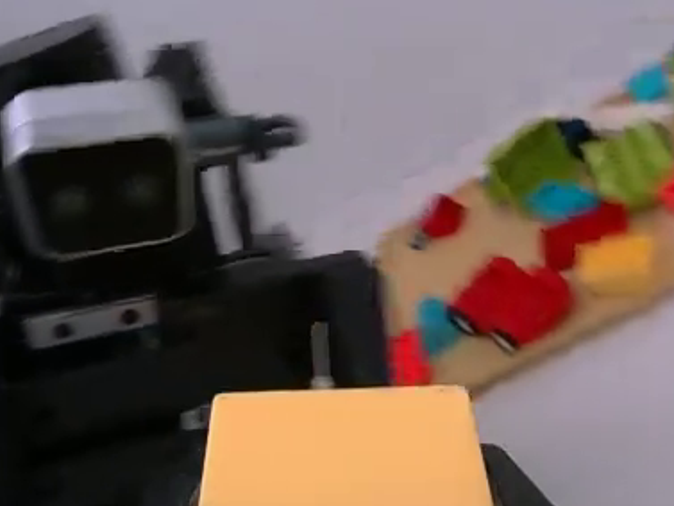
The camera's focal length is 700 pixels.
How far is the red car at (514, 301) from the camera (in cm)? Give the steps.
True size ≈ 6.4 cm
Endpoints: (483, 333), (548, 268)
Size in pixels = √((548 - 483)² + (333 - 268)²) = 92 px
Distance from the camera = focal length × true size / size in pixels = 700 × 6.4 / 92 = 48.7 cm
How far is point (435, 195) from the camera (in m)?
0.755
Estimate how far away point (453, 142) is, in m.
0.819
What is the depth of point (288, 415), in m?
0.082
